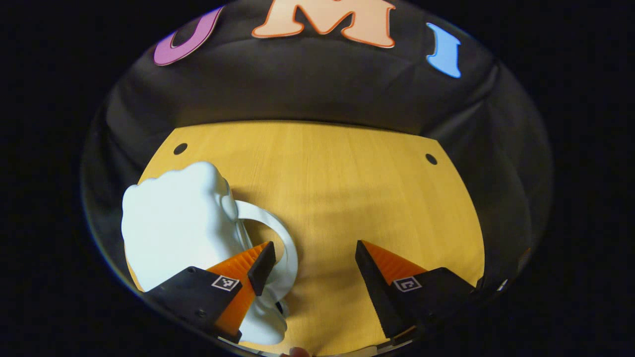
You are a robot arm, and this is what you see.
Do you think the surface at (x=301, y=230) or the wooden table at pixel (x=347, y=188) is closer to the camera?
the surface at (x=301, y=230)

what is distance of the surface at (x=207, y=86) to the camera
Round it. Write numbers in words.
twenty-nine centimetres

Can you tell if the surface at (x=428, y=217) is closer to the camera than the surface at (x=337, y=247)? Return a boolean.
false

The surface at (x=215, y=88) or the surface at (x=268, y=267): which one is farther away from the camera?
the surface at (x=215, y=88)

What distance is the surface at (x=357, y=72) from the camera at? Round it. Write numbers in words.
thirty-one centimetres

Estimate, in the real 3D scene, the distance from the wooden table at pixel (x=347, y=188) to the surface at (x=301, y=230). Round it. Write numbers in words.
fourteen centimetres

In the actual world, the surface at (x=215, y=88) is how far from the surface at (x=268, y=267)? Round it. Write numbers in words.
fifty-one centimetres

